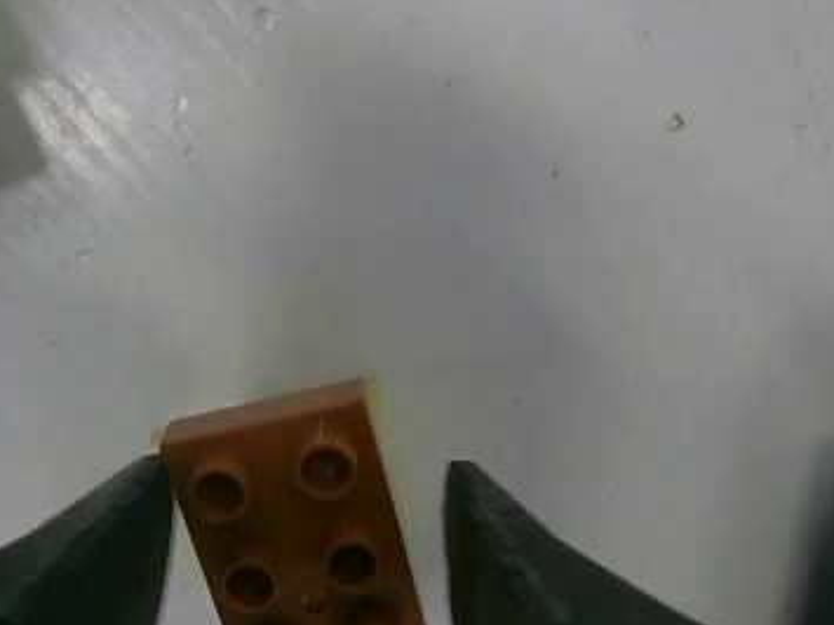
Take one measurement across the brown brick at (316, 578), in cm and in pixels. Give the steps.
Physical size ≈ 3.0 cm
Endpoints: (215, 604), (406, 556)
Size in the image = √((406 - 215)² + (604 - 556)²) = 197 px
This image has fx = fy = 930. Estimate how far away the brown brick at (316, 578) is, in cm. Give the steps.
Depth = focal length × physical size / size in the image = 930 × 3.0 / 197 = 14.2 cm
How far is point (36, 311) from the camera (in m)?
0.175
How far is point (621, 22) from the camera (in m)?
0.155
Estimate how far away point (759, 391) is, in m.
0.179
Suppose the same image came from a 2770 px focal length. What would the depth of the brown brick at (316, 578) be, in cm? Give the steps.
Depth = focal length × physical size / size in the image = 2770 × 3.0 / 197 = 42.2 cm
